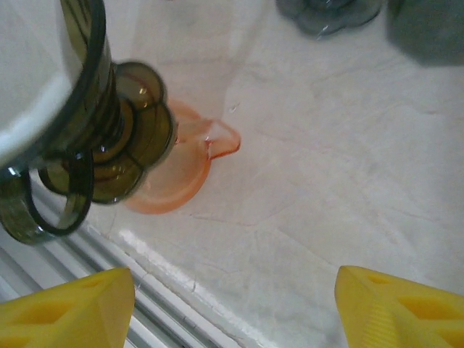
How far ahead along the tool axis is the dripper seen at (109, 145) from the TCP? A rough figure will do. 9 centimeters along the approach axis.
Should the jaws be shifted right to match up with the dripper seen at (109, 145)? Nope
